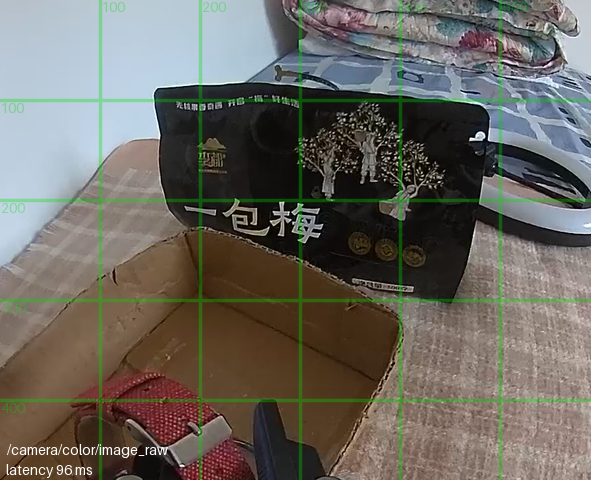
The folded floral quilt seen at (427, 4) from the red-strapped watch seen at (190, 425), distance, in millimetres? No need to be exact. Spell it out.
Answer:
One thousand forty-four millimetres
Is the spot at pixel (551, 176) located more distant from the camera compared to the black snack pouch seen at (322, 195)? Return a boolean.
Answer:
True
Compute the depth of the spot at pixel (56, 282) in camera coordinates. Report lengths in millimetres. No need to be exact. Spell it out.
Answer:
Three hundred thirty millimetres
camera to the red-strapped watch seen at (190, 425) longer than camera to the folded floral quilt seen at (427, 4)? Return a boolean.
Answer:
False
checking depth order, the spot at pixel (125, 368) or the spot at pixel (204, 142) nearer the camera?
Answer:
The spot at pixel (125, 368)
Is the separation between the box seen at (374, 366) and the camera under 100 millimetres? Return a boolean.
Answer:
False
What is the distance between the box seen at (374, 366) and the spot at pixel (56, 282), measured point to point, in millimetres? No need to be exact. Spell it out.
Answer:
Two hundred ninety-one millimetres
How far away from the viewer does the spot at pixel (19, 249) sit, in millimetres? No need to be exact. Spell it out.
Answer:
Three hundred seventy-nine millimetres
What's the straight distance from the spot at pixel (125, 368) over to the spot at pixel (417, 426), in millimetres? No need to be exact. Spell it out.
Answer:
One hundred ninety-three millimetres
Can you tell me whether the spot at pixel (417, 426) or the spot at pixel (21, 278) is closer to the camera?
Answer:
The spot at pixel (417, 426)
